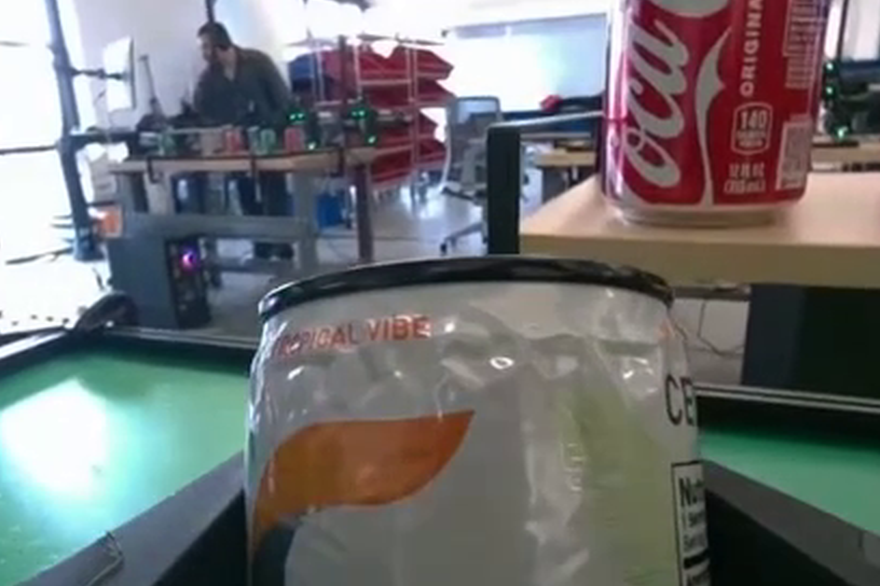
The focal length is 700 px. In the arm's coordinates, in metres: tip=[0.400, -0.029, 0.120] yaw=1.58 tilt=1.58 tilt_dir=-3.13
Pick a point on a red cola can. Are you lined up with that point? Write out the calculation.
Red cola can: pixel (723, 87)
Going straight down, the gripper lands: below the picture
Offset right in the picture ≈ 0.081 m
Offset up in the picture ≈ 0.119 m
Picture right, in the arm's axes = (cos(yaw), sin(yaw)) = (cos(1.58), sin(1.58)) = (-0.009, 1.000)
Picture up, in the arm's axes = (-sin(yaw), cos(yaw)) = (-1.000, -0.009)
Move = offset right × picture right + offset up × picture up = 0.081 × (-0.009, 1.000) + 0.119 × (-1.000, -0.009) = (-0.120, 0.080) m
New position = tip + move = (0.400, -0.029) + (-0.120, 0.080) = (0.280, 0.051) m
Length of the move = √((-0.120)² + 0.080²) = 0.144 m
Lined up (within 0.02 m)? 0.144 ≥ 0.02, so no
